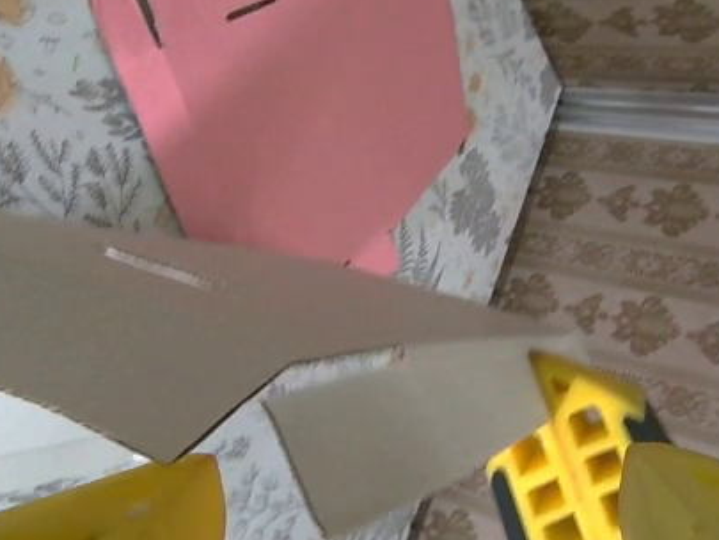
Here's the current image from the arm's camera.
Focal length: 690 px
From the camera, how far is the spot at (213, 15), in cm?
Roughly 38.1 cm
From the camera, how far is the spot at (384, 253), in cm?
Roughly 54.5 cm
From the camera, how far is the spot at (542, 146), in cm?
Roughly 88.2 cm
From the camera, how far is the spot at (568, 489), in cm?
Roughly 19.8 cm
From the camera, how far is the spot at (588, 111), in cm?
Roughly 85.0 cm
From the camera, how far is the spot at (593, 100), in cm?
Roughly 84.0 cm
